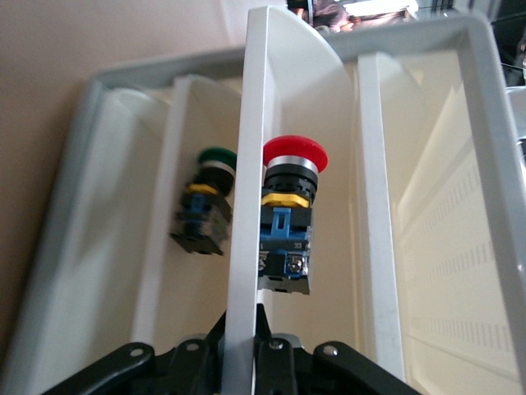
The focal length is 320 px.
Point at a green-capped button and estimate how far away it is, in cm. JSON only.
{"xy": [205, 202], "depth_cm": 21.9}
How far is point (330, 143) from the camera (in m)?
0.289
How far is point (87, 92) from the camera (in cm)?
24.6
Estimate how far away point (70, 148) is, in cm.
23.1
